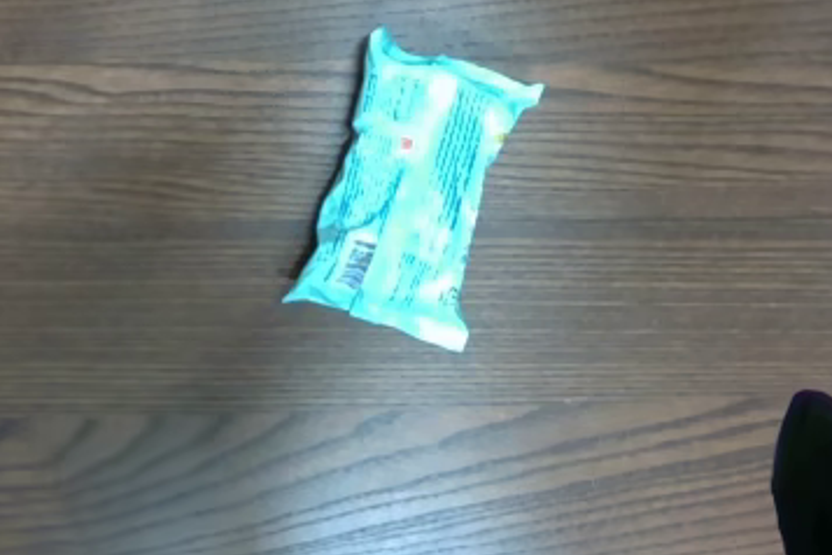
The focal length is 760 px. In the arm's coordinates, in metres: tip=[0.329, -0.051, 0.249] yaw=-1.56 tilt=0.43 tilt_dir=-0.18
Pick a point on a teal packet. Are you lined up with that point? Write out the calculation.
Teal packet: pixel (439, 108)
Where the gripper would land: (315, 223)
Gap right in the image ≈ 0.052 m
Gap up in the image ≈ 0.051 m
Image right, in the arm's axes = (cos(yaw), sin(yaw)) = (cos(-1.56), sin(-1.56)) = (0.011, -1.000)
Image up, in the arm's axes = (-sin(yaw), cos(yaw)) = (1.000, 0.011)
Move = gap right × image right + gap up × image up = 0.052 × (0.011, -1.000) + 0.051 × (1.000, 0.011) = (0.052, -0.051) m
Goal = tip + move = (0.329, -0.051) + (0.052, -0.051) = (0.381, -0.102) m
Length of the move = √(0.052² + (-0.051)²) = 0.073 m
Lined up (within 0.02 m)? 0.073 ≥ 0.02, so no
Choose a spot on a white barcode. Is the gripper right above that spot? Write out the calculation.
White barcode: pixel (360, 255)
Where the gripper would land: (315, 223)
Gap right in the image ≈ 0.019 m
Gap up in the image ≈ -0.013 m
Image right, in the arm's axes = (cos(yaw), sin(yaw)) = (cos(-1.56), sin(-1.56)) = (0.011, -1.000)
Image up, in the arm's axes = (-sin(yaw), cos(yaw)) = (1.000, 0.011)
Move = gap right × image right + gap up × image up = 0.019 × (0.011, -1.000) + (-0.013) × (1.000, 0.011) = (-0.013, -0.019) m
Goal = tip + move = (0.329, -0.051) + (-0.013, -0.019) = (0.316, -0.070) m
Length of the move = √((-0.013)² + (-0.019)²) = 0.023 m
Lined up (within 0.02 m)? 0.023 ≥ 0.02, so no
